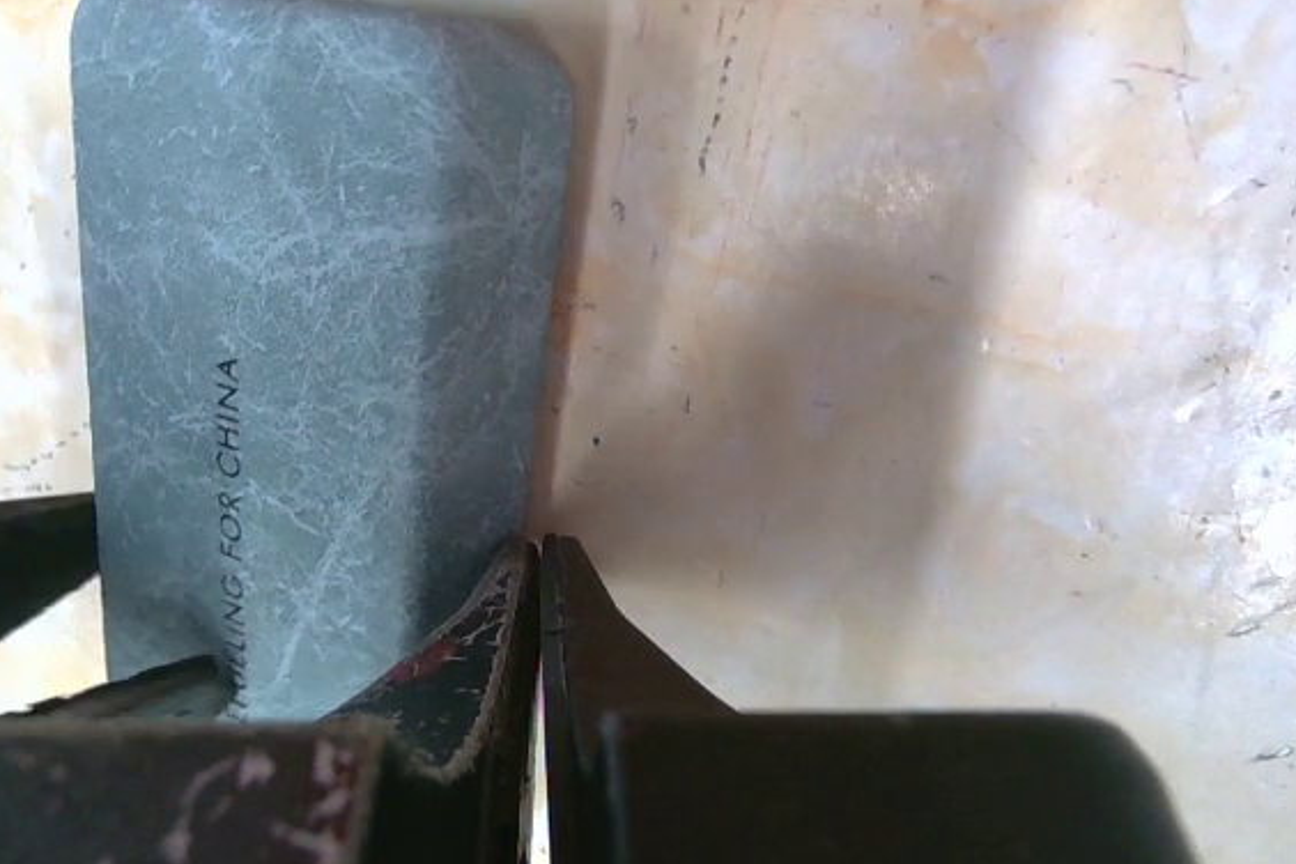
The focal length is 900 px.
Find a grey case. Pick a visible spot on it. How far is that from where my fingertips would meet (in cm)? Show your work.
Where the fingertips would meet: at (547, 552), depth ≈ 14.9 cm
Grey case: at (322, 182), depth ≈ 11.0 cm
Forward = object depth - fingertip depth = 11.0 - 14.9 = -3.9 cm
Right of the fingertips ≈ -2.7 cm
Down from the fingertips ≈ -5.0 cm
Distance = √(forward² + right² + down²) = √((-3.9)² + (-2.7)² + (-5.0)²) = 6.9 cm
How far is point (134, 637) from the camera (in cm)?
15.3
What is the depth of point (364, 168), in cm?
10.7
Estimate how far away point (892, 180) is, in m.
0.114
